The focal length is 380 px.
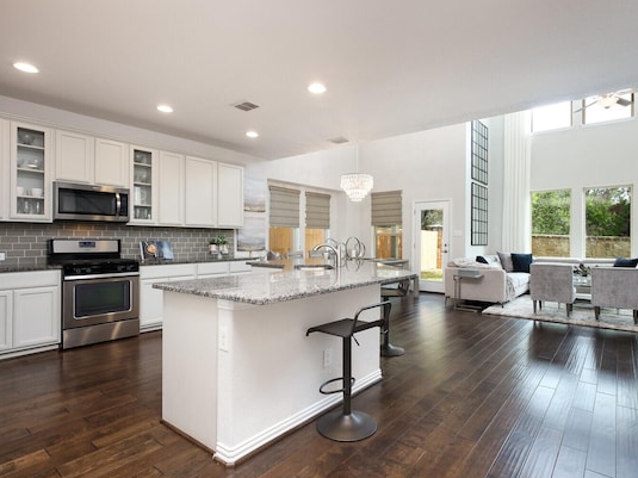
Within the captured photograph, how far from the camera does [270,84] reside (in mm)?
3490

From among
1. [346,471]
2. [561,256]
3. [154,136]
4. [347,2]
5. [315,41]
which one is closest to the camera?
[346,471]

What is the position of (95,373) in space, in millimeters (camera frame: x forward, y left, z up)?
(3339, 1906, -1159)

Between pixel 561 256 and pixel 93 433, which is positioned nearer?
pixel 93 433

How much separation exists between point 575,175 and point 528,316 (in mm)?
4407

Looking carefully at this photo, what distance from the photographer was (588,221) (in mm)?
7788

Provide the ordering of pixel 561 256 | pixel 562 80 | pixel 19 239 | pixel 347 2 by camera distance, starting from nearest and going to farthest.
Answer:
pixel 347 2
pixel 562 80
pixel 19 239
pixel 561 256

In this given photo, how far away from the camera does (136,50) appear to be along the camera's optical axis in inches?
115

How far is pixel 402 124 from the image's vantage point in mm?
4615

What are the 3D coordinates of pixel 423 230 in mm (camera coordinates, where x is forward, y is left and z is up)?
(8100, -2296, 179)

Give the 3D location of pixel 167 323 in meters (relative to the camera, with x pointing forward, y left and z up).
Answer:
(2.43, 0.95, -0.54)

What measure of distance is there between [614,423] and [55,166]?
5.37m

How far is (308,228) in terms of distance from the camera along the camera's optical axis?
8.00 metres

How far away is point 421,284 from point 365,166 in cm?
306

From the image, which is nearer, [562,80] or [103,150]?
[562,80]

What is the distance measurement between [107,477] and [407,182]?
757 centimetres

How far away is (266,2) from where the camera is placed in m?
2.29

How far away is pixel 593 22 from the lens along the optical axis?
2362 millimetres

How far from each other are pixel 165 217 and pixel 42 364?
6.91 ft

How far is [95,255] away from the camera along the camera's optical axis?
4669 mm

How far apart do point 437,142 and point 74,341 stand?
23.4 ft

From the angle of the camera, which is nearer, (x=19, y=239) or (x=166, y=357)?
(x=166, y=357)

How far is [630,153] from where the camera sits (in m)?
7.26
